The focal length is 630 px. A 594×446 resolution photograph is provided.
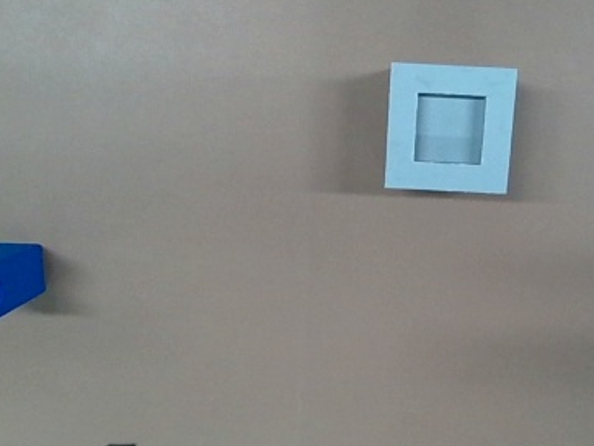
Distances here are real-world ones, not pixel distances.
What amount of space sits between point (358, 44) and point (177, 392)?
354 mm

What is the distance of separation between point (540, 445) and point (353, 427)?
177 millimetres

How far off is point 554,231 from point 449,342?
0.136m

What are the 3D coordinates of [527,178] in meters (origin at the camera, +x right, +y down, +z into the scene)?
(0.198, -0.038, 0.521)

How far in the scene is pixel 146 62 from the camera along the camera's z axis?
1.795ft

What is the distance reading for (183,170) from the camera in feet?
1.838

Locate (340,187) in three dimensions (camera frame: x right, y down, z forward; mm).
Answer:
(38, -31, 544)

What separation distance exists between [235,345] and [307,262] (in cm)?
10.3

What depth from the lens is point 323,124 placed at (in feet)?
1.761

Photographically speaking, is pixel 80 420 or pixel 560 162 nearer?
pixel 560 162

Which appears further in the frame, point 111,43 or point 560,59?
point 111,43

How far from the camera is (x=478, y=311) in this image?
0.547m

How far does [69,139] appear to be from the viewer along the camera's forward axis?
0.568m

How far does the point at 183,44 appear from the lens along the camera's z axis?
0.540 metres

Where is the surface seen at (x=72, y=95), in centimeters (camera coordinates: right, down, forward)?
(-18.8, -10.8, 56.1)

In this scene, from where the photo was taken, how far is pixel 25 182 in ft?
1.905

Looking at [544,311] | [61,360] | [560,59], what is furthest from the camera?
[61,360]

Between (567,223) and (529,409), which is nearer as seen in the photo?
(567,223)

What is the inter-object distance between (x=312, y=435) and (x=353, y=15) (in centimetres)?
37.8

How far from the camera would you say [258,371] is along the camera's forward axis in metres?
0.585

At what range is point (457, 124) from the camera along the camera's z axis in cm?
45.4

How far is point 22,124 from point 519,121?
42.6 cm

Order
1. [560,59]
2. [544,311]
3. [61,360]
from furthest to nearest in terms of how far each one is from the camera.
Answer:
[61,360]
[544,311]
[560,59]
